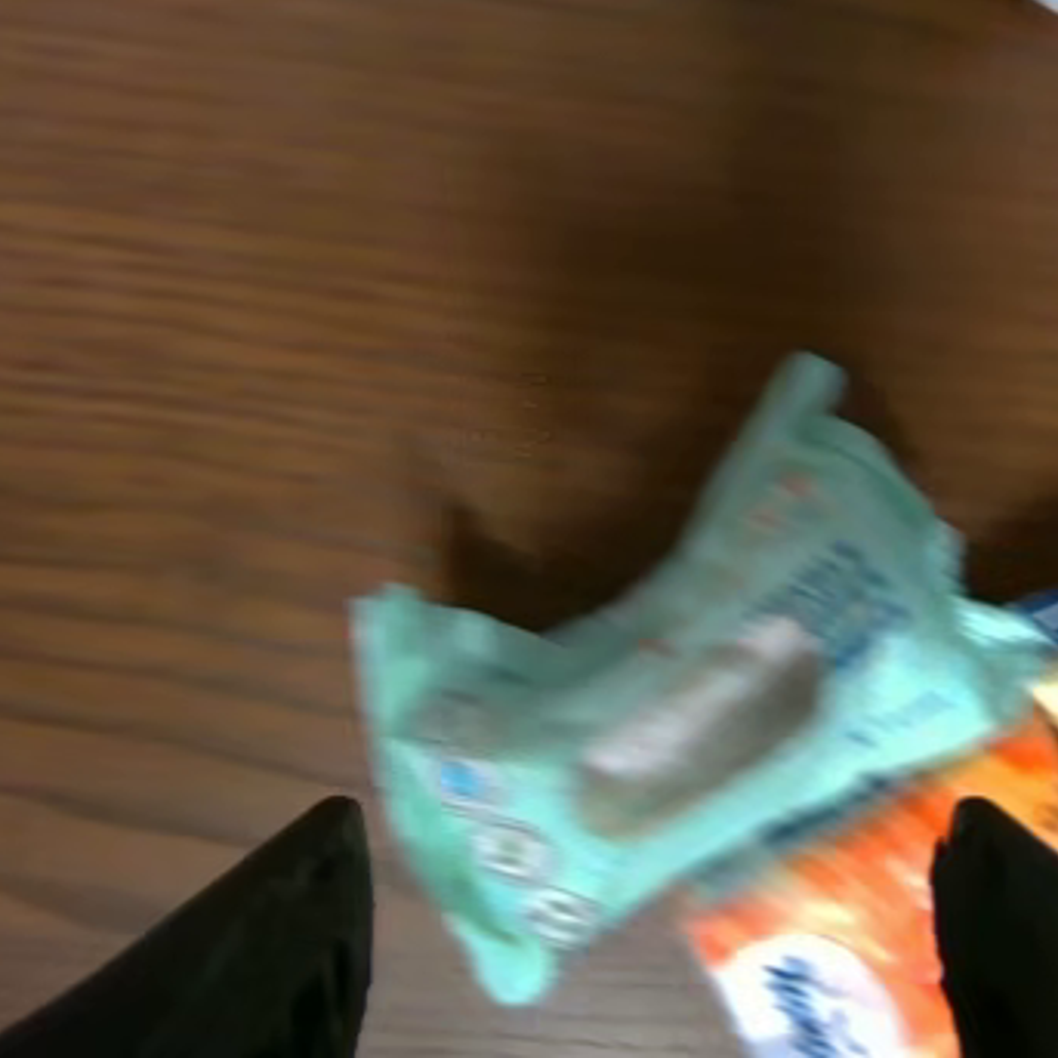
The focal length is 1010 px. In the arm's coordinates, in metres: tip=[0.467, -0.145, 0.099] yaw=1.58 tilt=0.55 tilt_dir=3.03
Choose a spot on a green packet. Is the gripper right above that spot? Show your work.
Green packet: pixel (593, 748)
Spot straight below the gripper: (608, 750)
Gap right in the image ≈ -0.002 m
Gap up in the image ≈ 0.001 m
Image right, in the arm's axes = (cos(yaw), sin(yaw)) = (cos(1.58), sin(1.58)) = (-0.009, 1.000)
Image up, in the arm's axes = (-sin(yaw), cos(yaw)) = (-1.000, -0.009)
Move = gap right × image right + gap up × image up = -0.002 × (-0.009, 1.000) + 0.001 × (-1.000, -0.009) = (-0.001, -0.002) m
Target = tip + move = (0.467, -0.145) + (-0.001, -0.002) = (0.466, -0.147) m
Distance to move = √((-0.001)² + (-0.002)²) = 0.002 m
Lined up (within 0.02 m)? 0.002 < 0.02, so yes
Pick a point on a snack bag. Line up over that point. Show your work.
Snack bag: pixel (812, 939)
Spot straight below the gripper: (608, 750)
Gap right in the image ≈ 0.036 m
Gap up in the image ≈ -0.032 m
Image right, in the arm's axes = (cos(yaw), sin(yaw)) = (cos(1.58), sin(1.58)) = (-0.009, 1.000)
Image up, in the arm's axes = (-sin(yaw), cos(yaw)) = (-1.000, -0.009)
Move = gap right × image right + gap up × image up = 0.036 × (-0.009, 1.000) + (-0.032) × (-1.000, -0.009) = (0.032, 0.036) m
Target = tip + move = (0.467, -0.145) + (0.032, 0.036) = (0.499, -0.109) m
Distance to move = √(0.032² + 0.036²) = 0.048 m
Already lined up (within 0.02 m)? 0.048 ≥ 0.02, so no
